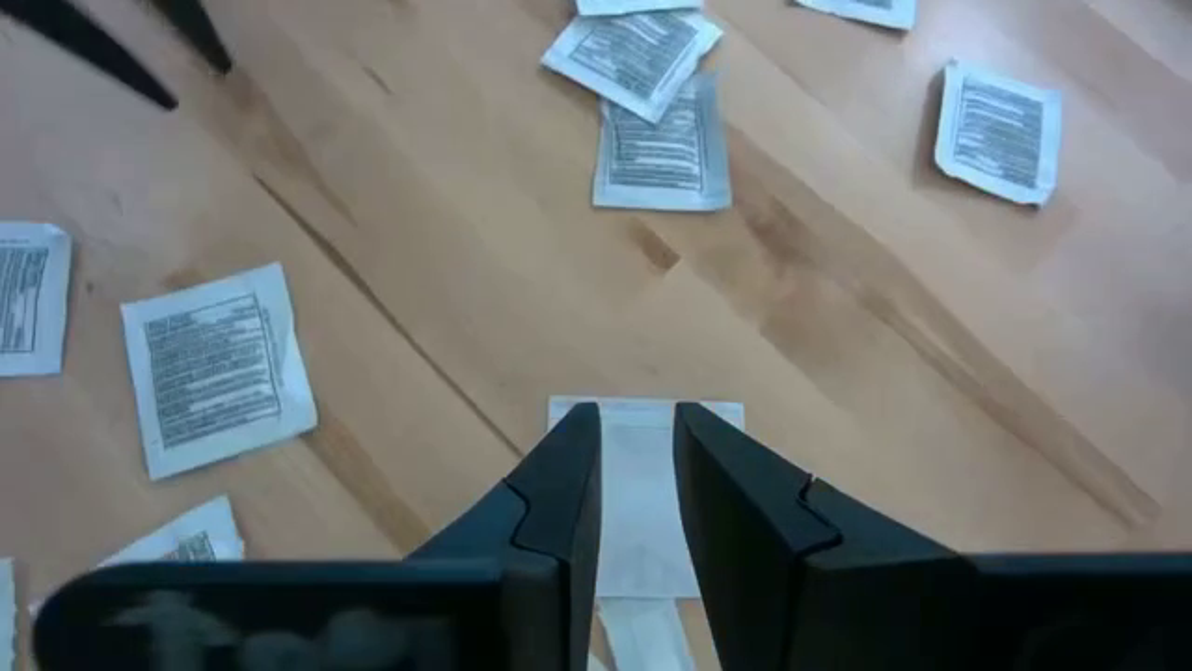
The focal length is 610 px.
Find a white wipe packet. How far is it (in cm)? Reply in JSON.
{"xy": [999, 114], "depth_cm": 23.4}
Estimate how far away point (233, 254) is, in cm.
19.8
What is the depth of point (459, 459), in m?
0.187
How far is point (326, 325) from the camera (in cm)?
19.4
